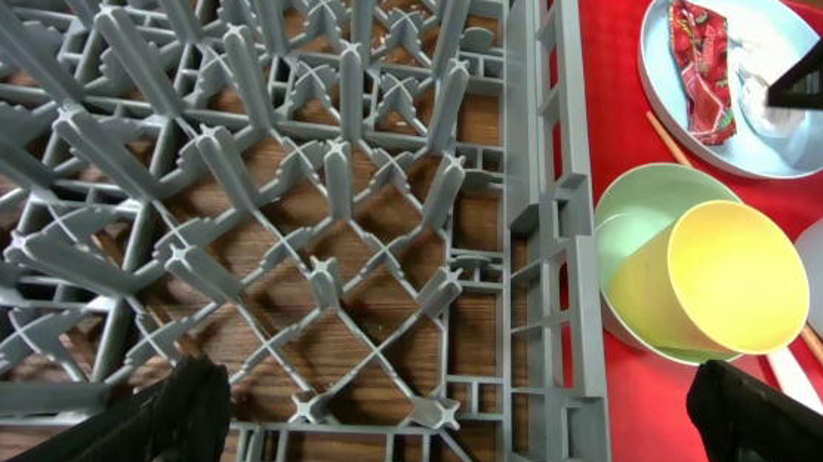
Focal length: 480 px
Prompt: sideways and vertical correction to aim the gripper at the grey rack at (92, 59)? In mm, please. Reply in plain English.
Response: The offset is 213 mm to the left and 33 mm up.

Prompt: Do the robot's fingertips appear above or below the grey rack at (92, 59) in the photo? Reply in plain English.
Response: In the photo, the robot's fingertips are below the grey rack at (92, 59).

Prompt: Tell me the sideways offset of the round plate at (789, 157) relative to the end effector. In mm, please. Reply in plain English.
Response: Probably 256 mm to the right.

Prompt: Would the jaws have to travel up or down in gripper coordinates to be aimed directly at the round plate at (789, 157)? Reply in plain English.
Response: In the gripper's frame, the vertical direction toward the round plate at (789, 157) is down.

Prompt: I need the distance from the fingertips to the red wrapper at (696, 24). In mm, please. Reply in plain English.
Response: 398 mm from the fingertips.

